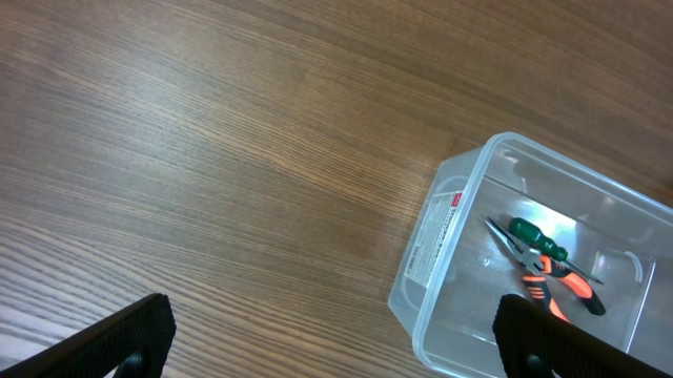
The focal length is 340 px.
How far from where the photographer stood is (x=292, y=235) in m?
0.322

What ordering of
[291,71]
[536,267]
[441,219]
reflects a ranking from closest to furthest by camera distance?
[441,219] → [291,71] → [536,267]

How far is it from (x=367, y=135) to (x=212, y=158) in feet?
0.483

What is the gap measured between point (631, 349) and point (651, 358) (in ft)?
0.095

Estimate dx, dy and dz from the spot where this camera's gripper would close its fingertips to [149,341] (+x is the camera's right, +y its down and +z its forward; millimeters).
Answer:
(-45, 4, -11)

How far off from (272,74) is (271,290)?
0.667 ft

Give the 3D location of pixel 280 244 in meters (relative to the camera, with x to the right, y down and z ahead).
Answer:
(-0.053, 0.050, 0.320)

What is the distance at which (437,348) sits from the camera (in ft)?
1.132

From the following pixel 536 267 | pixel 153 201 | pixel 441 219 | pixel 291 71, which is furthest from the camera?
pixel 536 267

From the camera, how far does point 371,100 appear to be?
33.8 cm

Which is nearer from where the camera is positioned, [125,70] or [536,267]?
[125,70]

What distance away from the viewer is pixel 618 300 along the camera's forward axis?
38.5cm

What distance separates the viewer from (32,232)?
0.284 metres

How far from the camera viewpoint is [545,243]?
349 millimetres

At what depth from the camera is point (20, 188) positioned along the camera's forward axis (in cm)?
28.4

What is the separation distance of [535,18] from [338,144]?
0.872 ft

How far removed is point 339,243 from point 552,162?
0.635 ft

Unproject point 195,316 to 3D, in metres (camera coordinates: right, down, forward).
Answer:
(-0.128, 0.114, 0.305)

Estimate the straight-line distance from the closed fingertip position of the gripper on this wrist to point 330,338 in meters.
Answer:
0.255

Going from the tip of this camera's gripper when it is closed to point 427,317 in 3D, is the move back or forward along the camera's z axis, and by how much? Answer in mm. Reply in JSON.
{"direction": "forward", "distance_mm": 148}

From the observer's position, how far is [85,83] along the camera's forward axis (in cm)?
29.4

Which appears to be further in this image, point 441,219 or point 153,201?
point 153,201

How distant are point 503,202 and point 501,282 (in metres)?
0.086

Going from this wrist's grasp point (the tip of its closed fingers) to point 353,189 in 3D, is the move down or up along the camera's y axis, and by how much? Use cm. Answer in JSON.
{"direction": "up", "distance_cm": 3.5}

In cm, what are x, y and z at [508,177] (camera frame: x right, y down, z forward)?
(18.3, -1.3, 36.2)

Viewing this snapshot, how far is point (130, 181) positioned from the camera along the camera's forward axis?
298mm
